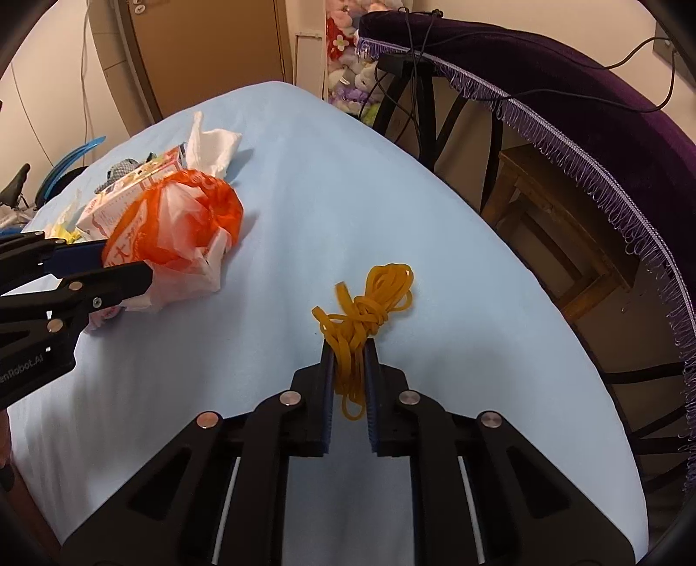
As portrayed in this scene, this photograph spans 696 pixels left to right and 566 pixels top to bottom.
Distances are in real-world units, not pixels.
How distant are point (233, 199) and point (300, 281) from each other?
0.231ft

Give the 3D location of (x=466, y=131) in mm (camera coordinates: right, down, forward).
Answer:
(351, -439, 647)

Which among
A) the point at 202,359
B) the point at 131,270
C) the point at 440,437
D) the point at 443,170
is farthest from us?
the point at 443,170

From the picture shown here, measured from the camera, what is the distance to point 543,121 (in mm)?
225

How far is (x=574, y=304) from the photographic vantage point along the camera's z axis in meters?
0.375

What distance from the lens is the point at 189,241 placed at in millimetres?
131

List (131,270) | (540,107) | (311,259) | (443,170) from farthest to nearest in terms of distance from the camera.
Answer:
(443,170) → (540,107) → (311,259) → (131,270)

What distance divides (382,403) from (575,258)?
28.02 inches

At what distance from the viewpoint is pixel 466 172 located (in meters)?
0.749

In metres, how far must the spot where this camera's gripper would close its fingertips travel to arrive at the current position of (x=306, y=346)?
0.024

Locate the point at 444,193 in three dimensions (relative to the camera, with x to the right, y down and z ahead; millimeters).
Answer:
(79, -72, 203)

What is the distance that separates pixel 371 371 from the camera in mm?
95

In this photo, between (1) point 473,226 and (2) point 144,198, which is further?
(1) point 473,226

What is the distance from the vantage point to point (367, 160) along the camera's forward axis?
22.5 centimetres

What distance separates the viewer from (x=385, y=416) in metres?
0.072

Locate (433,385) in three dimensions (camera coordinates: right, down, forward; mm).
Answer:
(44, 54, 126)

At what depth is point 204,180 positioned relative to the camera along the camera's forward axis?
0.137 metres

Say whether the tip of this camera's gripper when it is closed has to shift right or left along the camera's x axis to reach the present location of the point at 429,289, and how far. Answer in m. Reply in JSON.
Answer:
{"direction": "right", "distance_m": 0.048}

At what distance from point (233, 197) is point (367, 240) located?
0.093 metres

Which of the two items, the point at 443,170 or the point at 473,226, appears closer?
the point at 473,226

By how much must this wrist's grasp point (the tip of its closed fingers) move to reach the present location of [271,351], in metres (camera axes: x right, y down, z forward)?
(-0.042, 0.001, 0.007)

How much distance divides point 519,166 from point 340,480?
1.619 feet

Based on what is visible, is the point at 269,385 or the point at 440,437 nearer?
the point at 440,437

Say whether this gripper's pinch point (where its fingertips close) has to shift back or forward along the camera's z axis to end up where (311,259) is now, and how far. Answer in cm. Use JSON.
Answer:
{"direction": "forward", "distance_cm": 3.7}

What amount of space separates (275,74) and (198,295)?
5.695 ft

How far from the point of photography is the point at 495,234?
18.2 cm

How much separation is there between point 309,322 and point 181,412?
0.092 m
